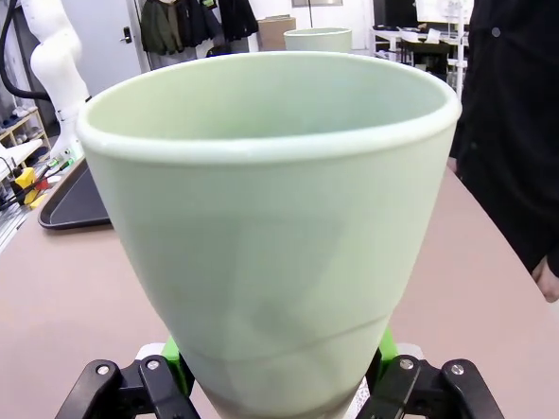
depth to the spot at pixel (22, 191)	0.751 meters
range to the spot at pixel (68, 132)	0.803 meters
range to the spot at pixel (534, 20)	0.329 meters
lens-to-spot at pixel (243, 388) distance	0.083 meters
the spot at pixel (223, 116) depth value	0.106 meters
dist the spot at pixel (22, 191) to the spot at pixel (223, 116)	0.939 meters
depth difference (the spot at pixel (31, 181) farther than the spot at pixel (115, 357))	0.557 meters
